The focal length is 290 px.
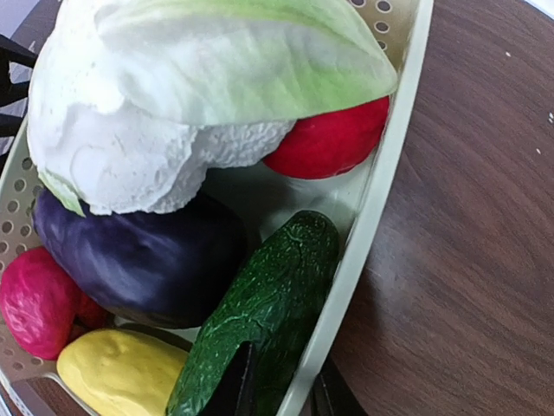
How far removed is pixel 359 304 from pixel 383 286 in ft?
0.053

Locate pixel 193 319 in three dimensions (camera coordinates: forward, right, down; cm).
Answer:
(11.6, -3.8, 4.8)

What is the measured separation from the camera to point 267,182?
16.9 centimetres

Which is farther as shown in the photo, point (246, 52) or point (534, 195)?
point (534, 195)

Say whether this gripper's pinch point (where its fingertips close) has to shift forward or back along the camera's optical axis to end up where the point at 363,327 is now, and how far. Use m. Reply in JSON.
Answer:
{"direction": "forward", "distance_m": 0.055}

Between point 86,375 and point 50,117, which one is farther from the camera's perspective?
point 86,375

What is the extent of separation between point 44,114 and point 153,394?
0.126 m

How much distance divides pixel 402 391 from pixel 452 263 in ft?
0.257

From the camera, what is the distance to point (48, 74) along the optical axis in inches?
2.98

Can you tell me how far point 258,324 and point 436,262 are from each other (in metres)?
0.110

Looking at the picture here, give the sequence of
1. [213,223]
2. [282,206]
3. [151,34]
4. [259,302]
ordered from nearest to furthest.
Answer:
[151,34]
[259,302]
[213,223]
[282,206]

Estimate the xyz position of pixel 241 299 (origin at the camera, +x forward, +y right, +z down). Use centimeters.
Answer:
(9.7, -1.4, 3.2)

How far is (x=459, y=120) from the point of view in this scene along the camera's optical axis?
0.159m

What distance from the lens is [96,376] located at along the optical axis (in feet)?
0.361

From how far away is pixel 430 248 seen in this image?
0.149m

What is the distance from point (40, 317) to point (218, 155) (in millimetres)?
135

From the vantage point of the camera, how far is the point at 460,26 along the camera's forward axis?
0.566 ft

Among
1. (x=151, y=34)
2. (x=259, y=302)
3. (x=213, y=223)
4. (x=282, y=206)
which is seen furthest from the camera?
(x=282, y=206)

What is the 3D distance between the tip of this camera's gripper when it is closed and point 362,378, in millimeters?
78

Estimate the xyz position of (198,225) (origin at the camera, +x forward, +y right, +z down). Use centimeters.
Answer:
(11.8, -3.4, 0.8)

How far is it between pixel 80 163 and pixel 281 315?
8.5 cm

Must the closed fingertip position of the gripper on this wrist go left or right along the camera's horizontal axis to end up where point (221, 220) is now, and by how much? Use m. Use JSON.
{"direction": "left", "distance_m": 0.028}

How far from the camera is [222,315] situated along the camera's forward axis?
96 millimetres

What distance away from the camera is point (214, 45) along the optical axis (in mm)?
76

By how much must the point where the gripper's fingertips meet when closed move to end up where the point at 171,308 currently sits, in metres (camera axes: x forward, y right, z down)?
(0.017, -0.046, -0.013)

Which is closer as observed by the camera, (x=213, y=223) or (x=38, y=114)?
(x=38, y=114)

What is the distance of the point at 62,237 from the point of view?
10.8cm
